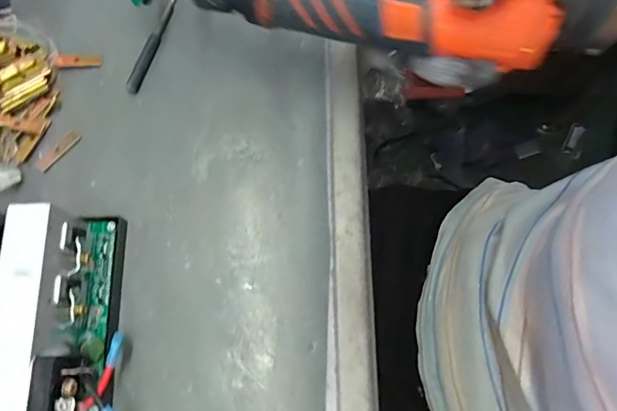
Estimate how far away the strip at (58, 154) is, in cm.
32.3
